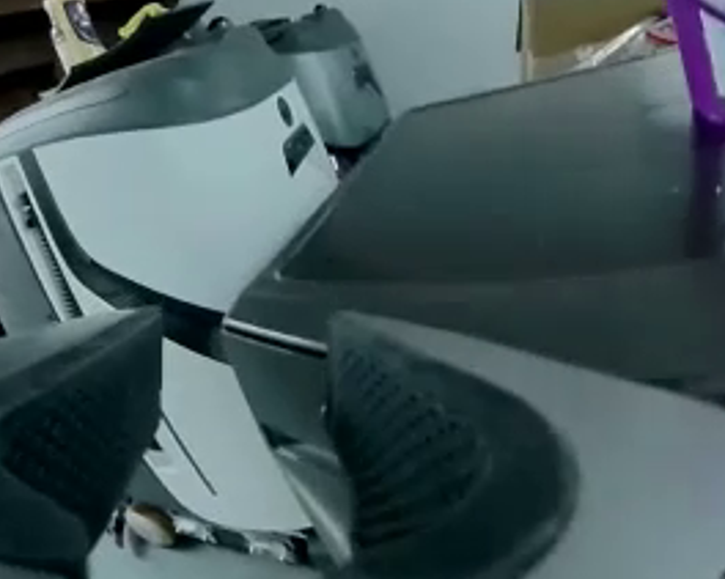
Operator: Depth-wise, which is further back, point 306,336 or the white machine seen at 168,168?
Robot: white machine seen at 168,168
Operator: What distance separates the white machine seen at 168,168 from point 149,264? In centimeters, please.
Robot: 13.6
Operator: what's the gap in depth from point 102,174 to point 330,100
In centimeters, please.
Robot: 61.3
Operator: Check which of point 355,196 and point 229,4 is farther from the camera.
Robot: point 229,4
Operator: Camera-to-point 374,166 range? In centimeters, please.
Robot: 49.7
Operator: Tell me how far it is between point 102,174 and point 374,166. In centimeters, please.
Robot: 34.4
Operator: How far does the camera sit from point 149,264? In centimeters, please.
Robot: 50.6
